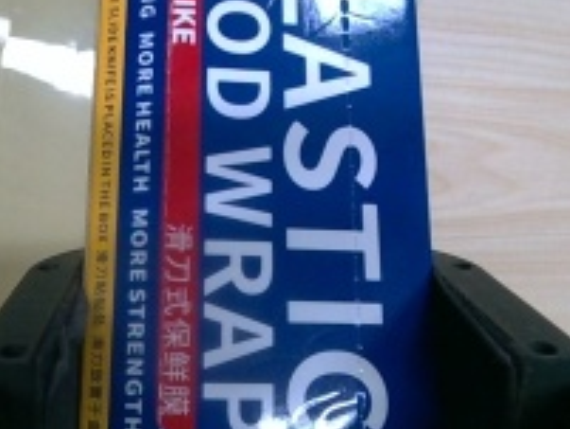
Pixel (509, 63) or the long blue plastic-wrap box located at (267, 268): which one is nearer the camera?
the long blue plastic-wrap box located at (267, 268)

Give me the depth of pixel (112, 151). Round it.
about 9 cm

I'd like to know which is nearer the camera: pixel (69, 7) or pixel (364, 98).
pixel (364, 98)

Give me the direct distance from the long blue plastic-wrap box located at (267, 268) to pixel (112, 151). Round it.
about 3 cm

